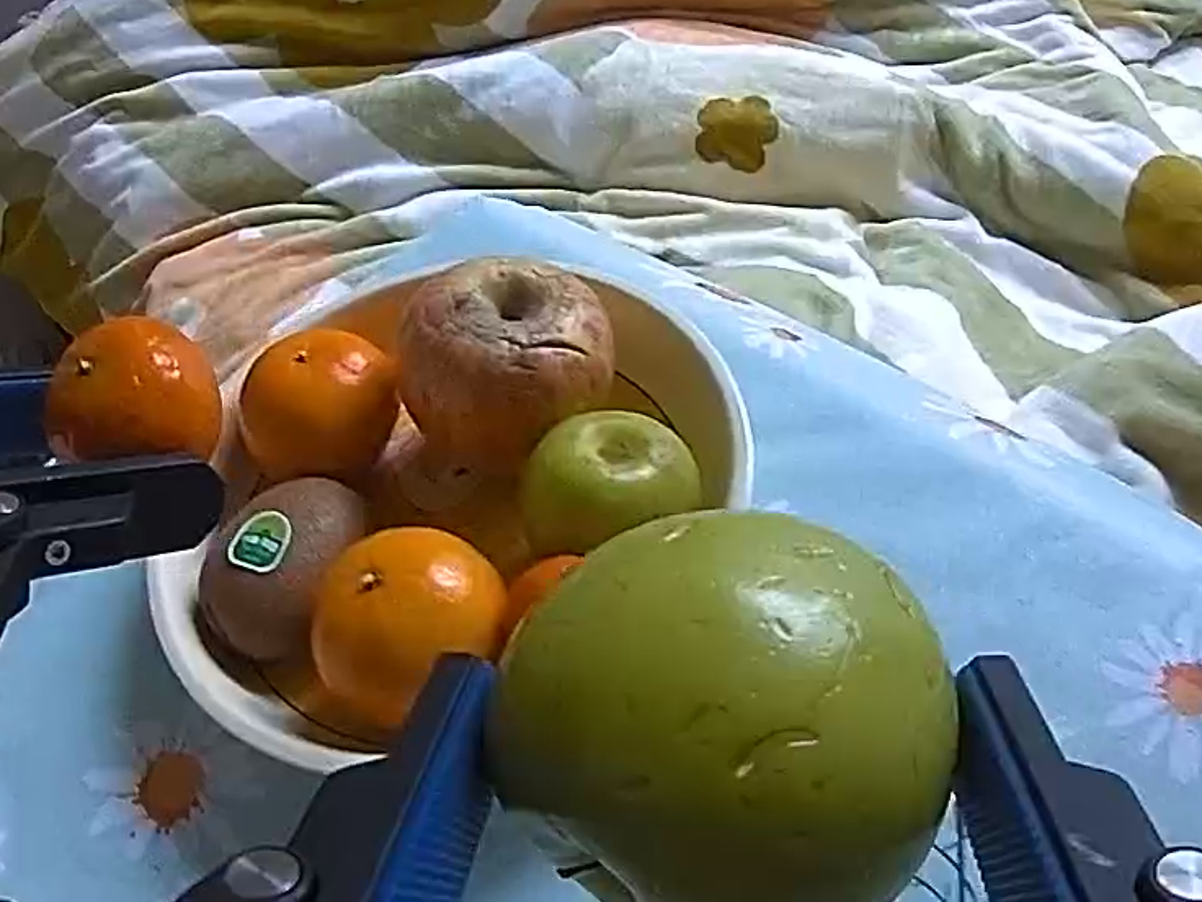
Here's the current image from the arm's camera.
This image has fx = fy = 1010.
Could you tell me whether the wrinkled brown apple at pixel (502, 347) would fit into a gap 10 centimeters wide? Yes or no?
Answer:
Yes
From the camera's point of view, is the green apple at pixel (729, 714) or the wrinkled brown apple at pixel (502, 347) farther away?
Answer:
The wrinkled brown apple
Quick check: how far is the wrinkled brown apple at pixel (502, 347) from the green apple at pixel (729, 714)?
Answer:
0.210 meters
